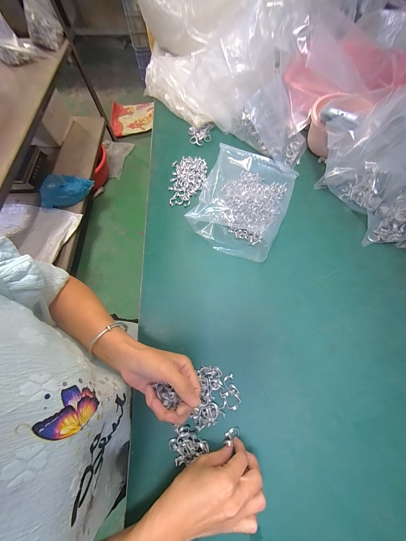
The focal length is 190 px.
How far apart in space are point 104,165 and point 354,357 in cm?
168.8

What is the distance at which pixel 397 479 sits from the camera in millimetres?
283

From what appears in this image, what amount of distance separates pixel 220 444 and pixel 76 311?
0.980 feet

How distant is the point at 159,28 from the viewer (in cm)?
62.9

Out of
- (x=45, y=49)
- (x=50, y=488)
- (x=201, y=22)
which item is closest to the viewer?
(x=50, y=488)

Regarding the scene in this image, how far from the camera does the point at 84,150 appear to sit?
4.211 feet

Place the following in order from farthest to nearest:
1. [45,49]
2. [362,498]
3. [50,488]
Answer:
1. [45,49]
2. [362,498]
3. [50,488]

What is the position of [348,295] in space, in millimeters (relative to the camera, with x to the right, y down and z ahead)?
(293, 51, 381)

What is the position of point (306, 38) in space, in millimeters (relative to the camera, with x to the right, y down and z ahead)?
(233, -523, 427)

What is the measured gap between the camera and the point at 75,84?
1.76 metres

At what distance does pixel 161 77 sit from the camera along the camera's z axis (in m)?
0.52

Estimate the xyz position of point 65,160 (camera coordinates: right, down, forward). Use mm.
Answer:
(-892, -717, 1235)

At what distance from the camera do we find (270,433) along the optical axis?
301mm

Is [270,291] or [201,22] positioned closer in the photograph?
[270,291]

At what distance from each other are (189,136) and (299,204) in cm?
36.2

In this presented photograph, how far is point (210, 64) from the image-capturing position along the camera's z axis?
1.732ft

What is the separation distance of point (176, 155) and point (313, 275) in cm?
45.7

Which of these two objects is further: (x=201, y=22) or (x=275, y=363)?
(x=201, y=22)

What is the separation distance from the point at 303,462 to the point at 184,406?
0.23 metres

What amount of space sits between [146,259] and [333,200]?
1.557 ft

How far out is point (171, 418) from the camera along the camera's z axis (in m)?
0.21

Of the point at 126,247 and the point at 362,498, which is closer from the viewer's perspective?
the point at 362,498

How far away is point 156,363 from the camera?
232 millimetres
